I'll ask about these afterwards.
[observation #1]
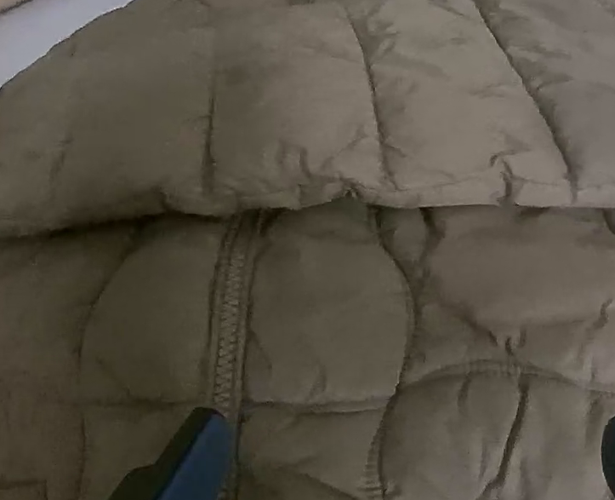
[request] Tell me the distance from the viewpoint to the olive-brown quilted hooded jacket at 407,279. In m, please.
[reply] The depth is 0.181 m.
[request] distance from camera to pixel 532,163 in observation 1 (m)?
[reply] Somewhere near 0.189 m.
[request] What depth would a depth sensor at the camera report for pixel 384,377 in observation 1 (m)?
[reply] Somewhere near 0.159 m.
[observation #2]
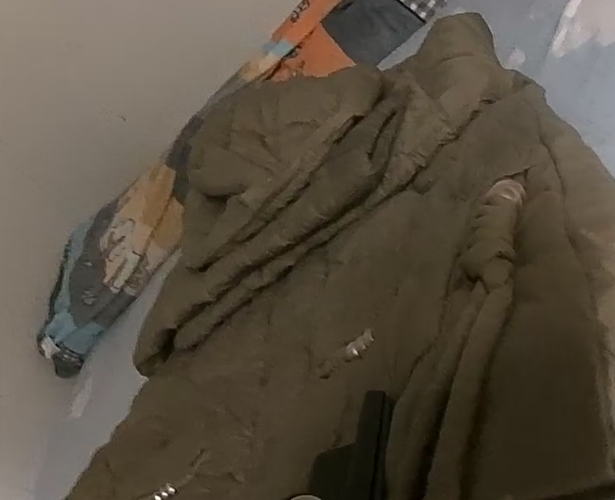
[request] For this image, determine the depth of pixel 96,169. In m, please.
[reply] I'd estimate 1.548 m.
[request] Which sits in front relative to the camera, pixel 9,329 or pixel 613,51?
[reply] Pixel 613,51 is nearer.
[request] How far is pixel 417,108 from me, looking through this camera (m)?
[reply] That's 0.400 m.
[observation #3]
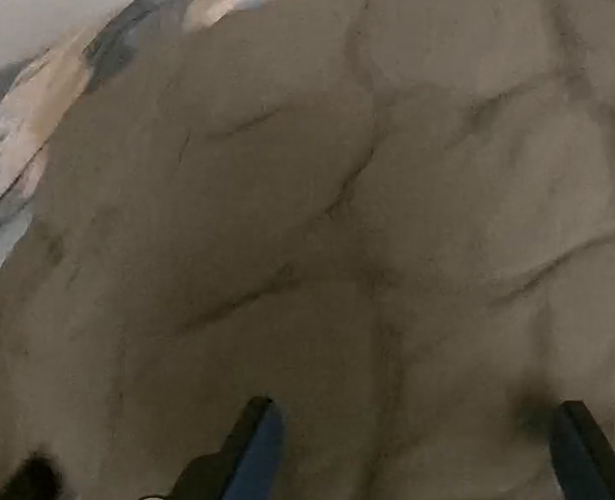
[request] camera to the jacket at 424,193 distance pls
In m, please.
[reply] It's 0.171 m away.
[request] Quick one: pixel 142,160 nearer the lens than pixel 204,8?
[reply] Yes.
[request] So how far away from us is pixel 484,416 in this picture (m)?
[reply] Looks like 0.126 m.
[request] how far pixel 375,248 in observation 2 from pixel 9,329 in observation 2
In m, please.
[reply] Looks like 1.213 m.
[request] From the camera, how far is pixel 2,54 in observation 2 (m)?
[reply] The depth is 1.316 m.
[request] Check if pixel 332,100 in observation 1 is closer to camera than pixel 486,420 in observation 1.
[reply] No.
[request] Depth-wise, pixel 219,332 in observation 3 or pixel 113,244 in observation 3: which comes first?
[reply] Pixel 219,332 in observation 3 is nearer the lens.
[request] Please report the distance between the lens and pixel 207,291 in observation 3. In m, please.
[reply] Pixel 207,291 in observation 3 sits about 0.182 m away.
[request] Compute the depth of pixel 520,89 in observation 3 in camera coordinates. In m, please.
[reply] It's 0.194 m away.
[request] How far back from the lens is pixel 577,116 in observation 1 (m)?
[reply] 0.198 m or so.
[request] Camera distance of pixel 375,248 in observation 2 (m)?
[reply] I'd estimate 0.359 m.
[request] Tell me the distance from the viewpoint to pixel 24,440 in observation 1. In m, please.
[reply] Depth: 0.169 m.
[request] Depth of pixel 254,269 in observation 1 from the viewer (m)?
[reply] About 0.195 m from the camera.
